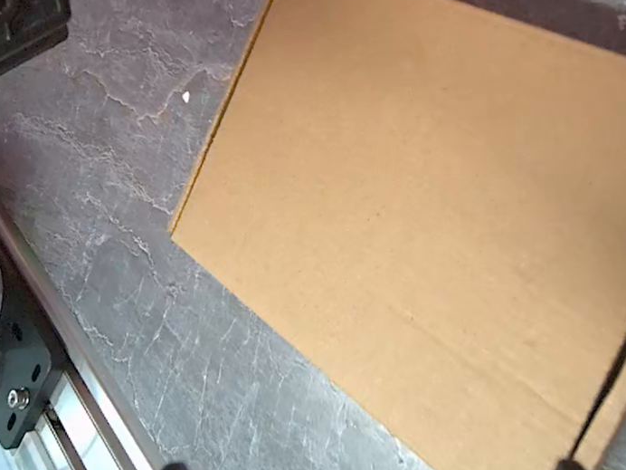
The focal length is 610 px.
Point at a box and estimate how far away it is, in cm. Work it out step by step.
Pixel: (458, 191)
Endpoints: (359, 404), (530, 26)
Span in pixels = sqrt((530 - 359)^2 + (404 - 26)^2) = 415 px
True span ≈ 14.0 cm
Depth = focal length * true span / span in pixels = 610 * 14.0 / 415 = 20.6 cm
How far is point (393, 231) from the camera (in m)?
0.23
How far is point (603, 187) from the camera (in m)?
0.19
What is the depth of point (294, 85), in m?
0.27
